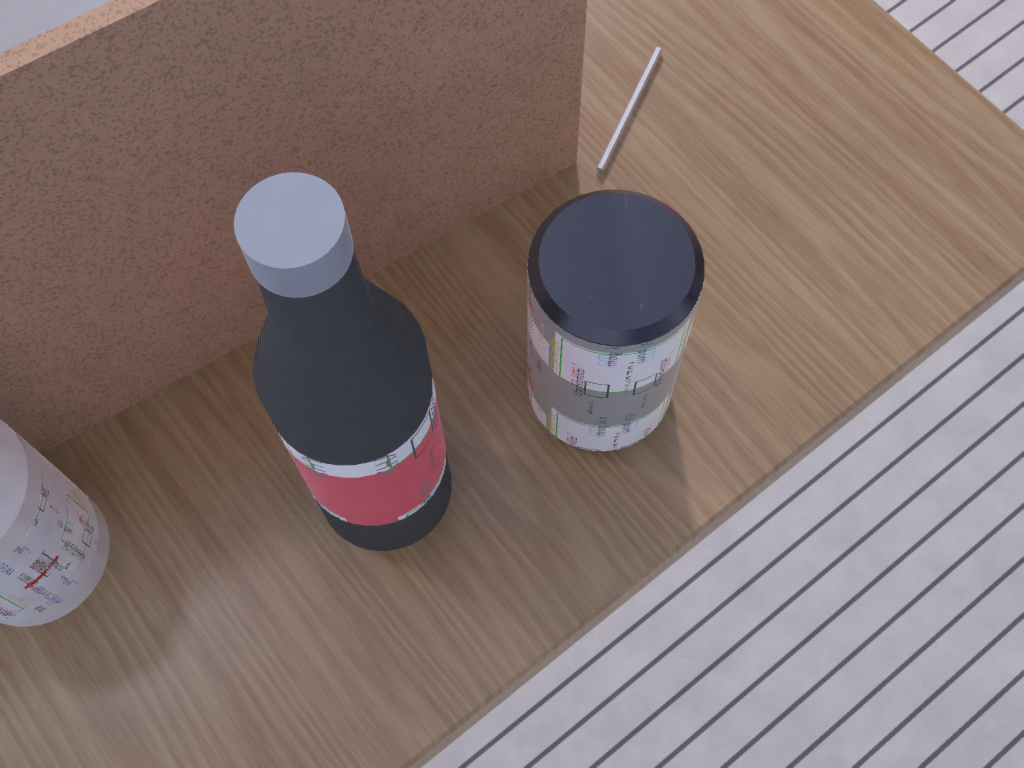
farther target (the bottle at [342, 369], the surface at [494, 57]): the surface at [494, 57]
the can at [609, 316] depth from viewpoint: 42.7 centimeters
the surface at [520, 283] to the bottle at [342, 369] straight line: 21.5 centimeters
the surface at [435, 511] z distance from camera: 50.8 centimeters
